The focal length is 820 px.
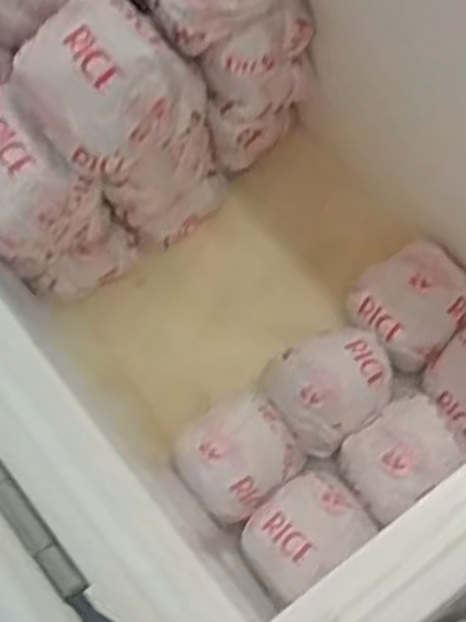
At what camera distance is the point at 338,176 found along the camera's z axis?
0.61 m

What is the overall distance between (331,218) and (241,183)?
8.2 cm

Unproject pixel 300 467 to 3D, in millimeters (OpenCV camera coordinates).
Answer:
(43, 101, 519)

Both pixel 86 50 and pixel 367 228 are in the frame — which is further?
pixel 367 228

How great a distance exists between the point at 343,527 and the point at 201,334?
0.20 meters

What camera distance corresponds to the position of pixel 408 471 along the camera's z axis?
0.48 metres

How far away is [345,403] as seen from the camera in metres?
0.51

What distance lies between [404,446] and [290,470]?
76 mm

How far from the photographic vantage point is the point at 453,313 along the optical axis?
0.53m

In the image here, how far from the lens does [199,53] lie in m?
0.51

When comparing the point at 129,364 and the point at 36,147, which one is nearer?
the point at 36,147

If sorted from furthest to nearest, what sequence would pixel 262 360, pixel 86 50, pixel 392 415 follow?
1. pixel 262 360
2. pixel 392 415
3. pixel 86 50

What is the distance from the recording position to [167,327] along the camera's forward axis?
0.61 meters

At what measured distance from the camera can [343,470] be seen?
51.2 centimetres

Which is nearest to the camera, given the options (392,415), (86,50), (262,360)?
(86,50)

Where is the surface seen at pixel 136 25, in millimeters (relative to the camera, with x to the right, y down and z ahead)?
(-50, -148, 470)

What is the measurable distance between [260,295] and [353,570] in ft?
1.23

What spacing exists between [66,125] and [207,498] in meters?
0.23

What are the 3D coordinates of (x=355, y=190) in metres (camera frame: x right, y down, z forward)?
(0.088, -0.085, 0.602)

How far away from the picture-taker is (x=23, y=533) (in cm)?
25.3

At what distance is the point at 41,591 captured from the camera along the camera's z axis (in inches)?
9.51

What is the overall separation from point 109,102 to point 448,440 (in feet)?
0.89

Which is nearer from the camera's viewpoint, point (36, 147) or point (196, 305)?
point (36, 147)
